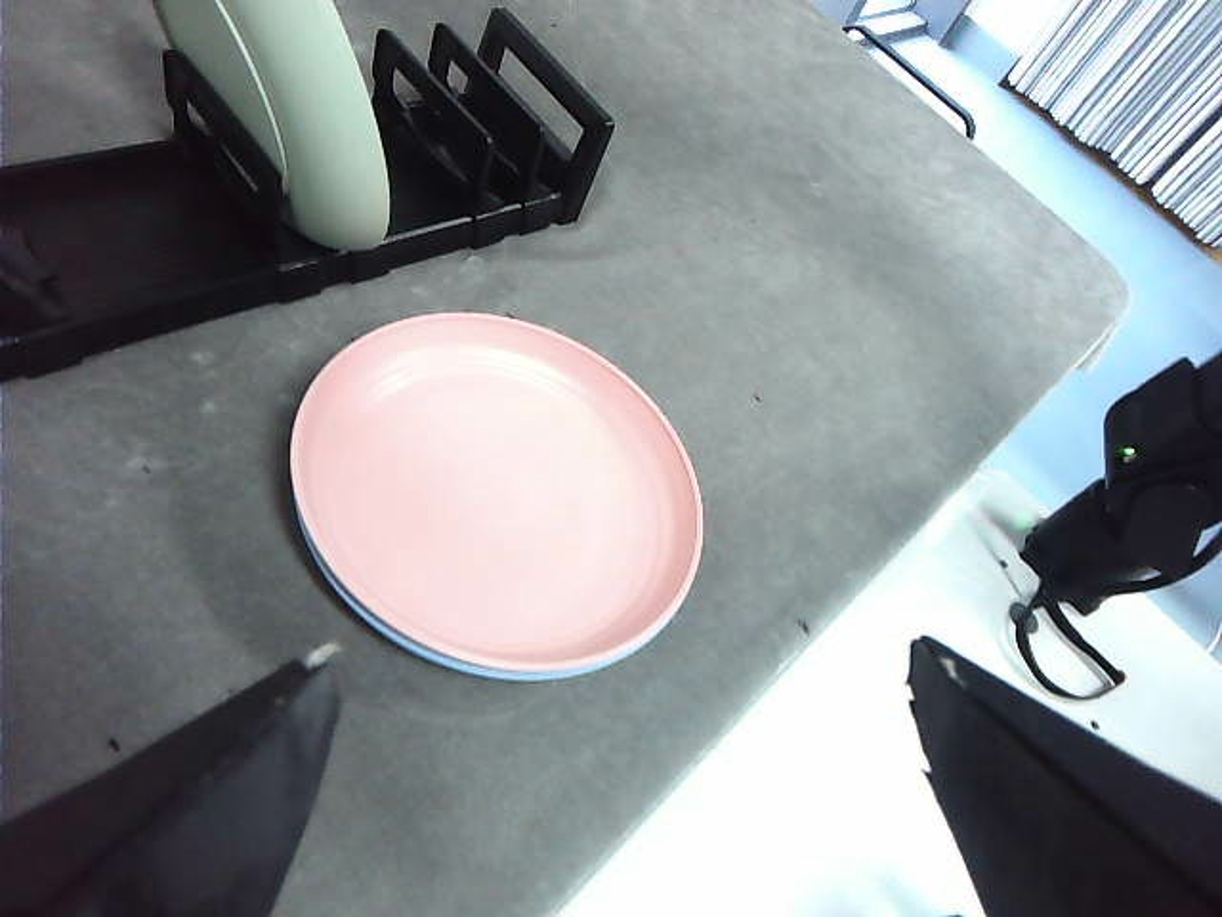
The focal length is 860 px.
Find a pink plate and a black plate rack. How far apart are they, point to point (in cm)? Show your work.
Pink plate: pixel (499, 495), depth ~ 43.9 cm
Black plate rack: pixel (134, 243), depth ~ 45.0 cm
Gap across the image ~ 23.0 cm
Depth gap = 45.0 - 43.9 = 1.1 cm
Total distance = sqrt(gap across the image**2 + depth gap**2) = sqrt(23.0**2 + 1.1**2) = 23.0 cm
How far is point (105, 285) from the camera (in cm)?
42.9
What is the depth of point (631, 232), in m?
0.620
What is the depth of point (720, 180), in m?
0.701
